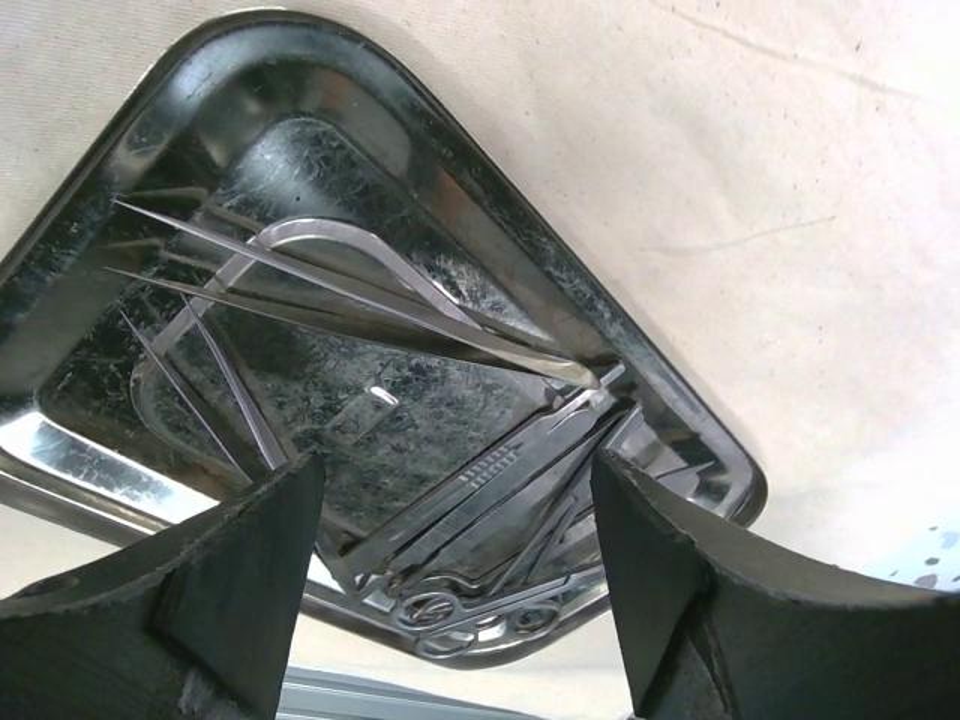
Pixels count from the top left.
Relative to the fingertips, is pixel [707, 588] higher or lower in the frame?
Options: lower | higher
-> lower
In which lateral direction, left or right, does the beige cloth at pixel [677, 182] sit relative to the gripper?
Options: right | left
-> right
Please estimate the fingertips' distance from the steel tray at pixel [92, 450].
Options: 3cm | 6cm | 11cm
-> 11cm
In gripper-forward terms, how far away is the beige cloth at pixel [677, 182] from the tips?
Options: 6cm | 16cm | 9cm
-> 6cm
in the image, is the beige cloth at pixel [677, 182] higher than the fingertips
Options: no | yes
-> yes
